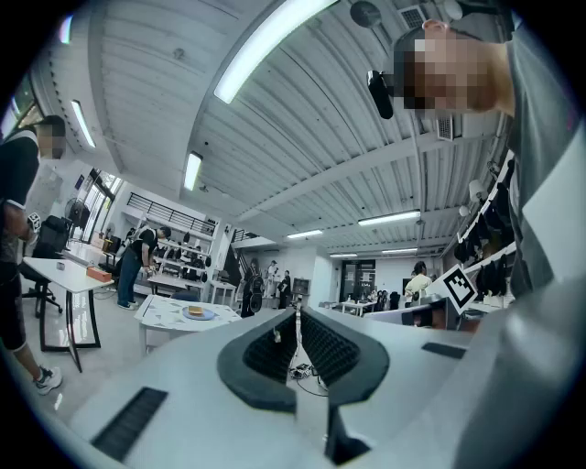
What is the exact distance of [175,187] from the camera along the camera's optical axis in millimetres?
2581

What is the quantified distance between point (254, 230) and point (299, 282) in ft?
8.692

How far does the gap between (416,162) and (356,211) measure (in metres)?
1.654

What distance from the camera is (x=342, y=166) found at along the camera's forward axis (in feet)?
5.987

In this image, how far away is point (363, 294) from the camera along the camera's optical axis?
422.4 centimetres

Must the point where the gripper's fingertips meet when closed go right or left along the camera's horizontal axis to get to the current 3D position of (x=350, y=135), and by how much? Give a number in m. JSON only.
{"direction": "right", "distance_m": 0.662}

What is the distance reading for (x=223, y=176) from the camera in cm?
245.1

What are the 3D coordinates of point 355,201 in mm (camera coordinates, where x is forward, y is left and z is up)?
(2674, -1238, 752)

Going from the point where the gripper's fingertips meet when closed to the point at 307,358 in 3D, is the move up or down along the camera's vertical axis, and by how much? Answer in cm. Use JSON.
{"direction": "down", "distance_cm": 175.6}

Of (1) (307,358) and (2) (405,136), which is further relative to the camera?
(1) (307,358)

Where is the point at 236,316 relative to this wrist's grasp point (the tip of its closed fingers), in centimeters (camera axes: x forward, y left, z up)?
(95.3, 52.3, -63.0)

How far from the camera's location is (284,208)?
11.130 ft

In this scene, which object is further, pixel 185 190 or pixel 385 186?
pixel 185 190

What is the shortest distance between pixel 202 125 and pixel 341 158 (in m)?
2.029

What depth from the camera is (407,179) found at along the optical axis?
177.6 cm

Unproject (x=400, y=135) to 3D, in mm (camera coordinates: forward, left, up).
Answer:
(1185, -1254, 1238)

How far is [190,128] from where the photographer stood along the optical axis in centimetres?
121.0

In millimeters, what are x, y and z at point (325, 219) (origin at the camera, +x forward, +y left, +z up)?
(3626, -797, 508)

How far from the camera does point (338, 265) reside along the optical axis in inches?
223.99

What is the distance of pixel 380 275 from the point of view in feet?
16.745

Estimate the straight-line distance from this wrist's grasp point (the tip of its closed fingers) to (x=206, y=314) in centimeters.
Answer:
114.1

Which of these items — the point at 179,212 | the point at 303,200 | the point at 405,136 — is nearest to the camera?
the point at 405,136

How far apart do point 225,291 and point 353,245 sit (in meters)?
4.788

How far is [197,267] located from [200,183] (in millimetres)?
2062

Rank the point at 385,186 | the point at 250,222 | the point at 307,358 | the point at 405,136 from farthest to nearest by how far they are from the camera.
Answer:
the point at 250,222, the point at 385,186, the point at 307,358, the point at 405,136

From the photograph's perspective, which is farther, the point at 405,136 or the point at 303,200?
the point at 303,200

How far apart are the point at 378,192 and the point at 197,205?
454.7 centimetres
